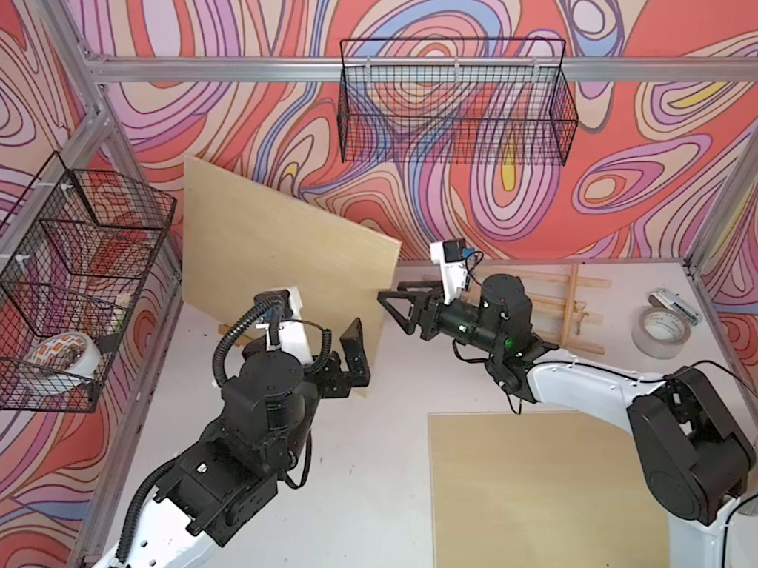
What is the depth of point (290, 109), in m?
0.991
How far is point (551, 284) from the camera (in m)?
1.174
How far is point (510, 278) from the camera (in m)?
0.732
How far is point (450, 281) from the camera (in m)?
0.787
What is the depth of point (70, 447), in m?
0.864
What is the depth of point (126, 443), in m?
0.983
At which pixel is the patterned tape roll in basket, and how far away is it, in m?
(78, 354), 0.726 m
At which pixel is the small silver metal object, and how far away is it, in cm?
(665, 298), 113.1 cm
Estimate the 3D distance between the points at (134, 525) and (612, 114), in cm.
97.8
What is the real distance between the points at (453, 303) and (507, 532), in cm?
37.1
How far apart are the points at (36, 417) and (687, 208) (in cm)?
125.7
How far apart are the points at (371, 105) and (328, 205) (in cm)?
24.5
